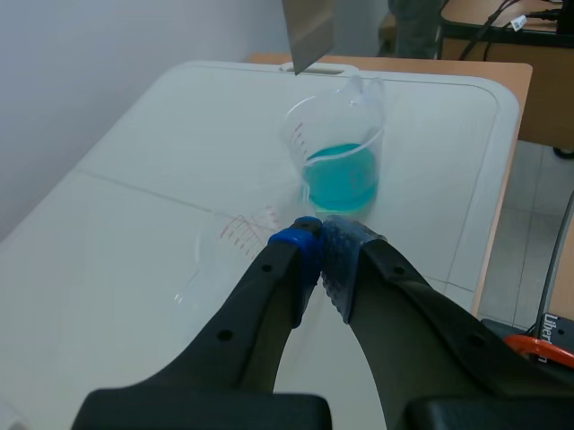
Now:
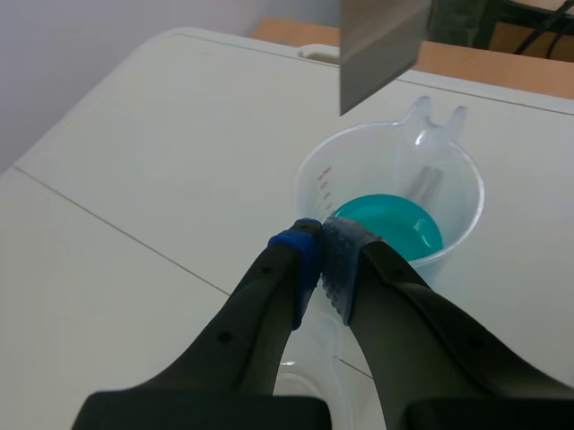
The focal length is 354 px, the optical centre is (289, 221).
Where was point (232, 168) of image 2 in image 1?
[238, 147]
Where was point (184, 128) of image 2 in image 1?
[200, 127]
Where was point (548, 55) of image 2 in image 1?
[485, 59]
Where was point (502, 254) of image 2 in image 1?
[421, 170]
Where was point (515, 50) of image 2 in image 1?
[458, 58]
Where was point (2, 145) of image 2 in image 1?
[55, 163]
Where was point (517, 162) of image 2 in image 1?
[430, 116]
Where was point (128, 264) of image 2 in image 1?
[171, 216]
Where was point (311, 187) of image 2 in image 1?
[291, 136]
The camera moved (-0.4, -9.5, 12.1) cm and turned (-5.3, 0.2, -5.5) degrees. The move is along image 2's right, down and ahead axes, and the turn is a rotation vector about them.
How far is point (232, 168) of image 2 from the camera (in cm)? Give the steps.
Match in image 1: (238, 147)
Lens distortion: small
Without the rotation = (238, 147) rotated by (5.3, -0.2, 5.5) degrees = (245, 107)
Parallax in y = 107 - 168 = -61 px
Pixels from centre = 107 - 221 = -114 px
Depth = (focal length * move down - pixels from centre * move ahead) / parallax = (354 * (-9.5) - (-114) * 12.1) / (-61) = (-3363 - (-1379.4)) / (-61) = -1983.6 / (-61) = 32.5 cm
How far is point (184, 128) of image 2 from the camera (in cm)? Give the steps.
Match in image 1: (200, 127)
Lens distortion: small
Without the rotation = (200, 127) rotated by (5.3, -0.2, 5.5) degrees = (207, 82)
Parallax in y = 82 - 128 = -46 px
Pixels from centre = 82 - 221 = -139 px
Depth = (focal length * move down - pixels from centre * move ahead) / parallax = (354 * (-9.5) - (-139) * 12.1) / (-46) = (-3363 - (-1681.9)) / (-46) = -1681.1 / (-46) = 36.5 cm
